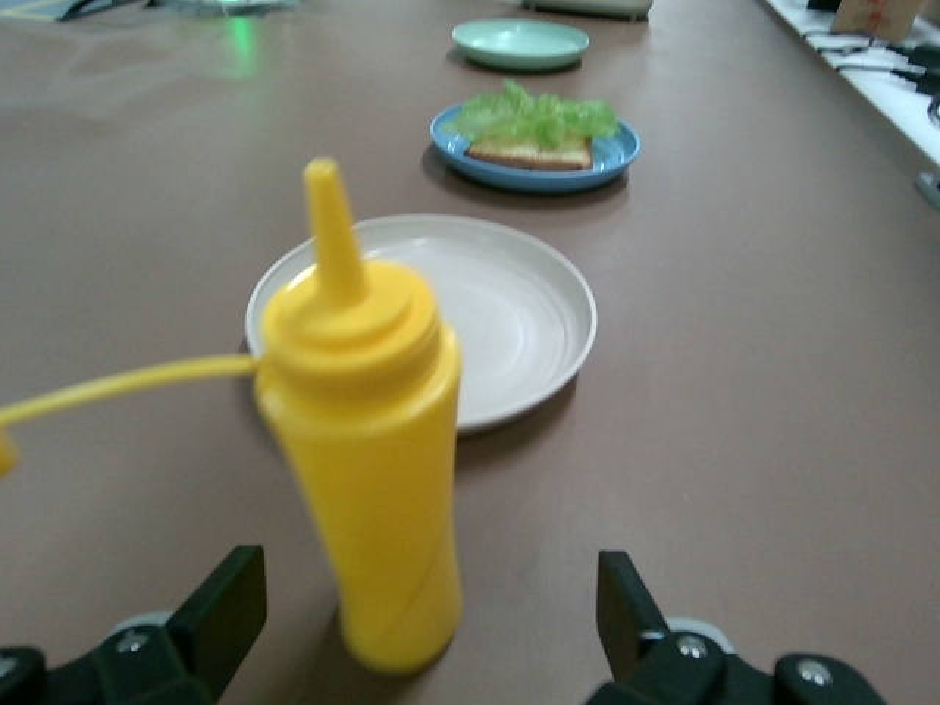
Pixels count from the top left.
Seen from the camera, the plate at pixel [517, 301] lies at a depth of 362 mm.
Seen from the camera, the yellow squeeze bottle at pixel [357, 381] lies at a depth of 111 mm.
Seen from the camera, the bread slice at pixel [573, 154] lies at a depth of 506 mm.
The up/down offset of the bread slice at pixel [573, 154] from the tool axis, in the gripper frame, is 197 mm up.
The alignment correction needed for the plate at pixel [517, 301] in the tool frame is 41 mm right and 70 mm up.
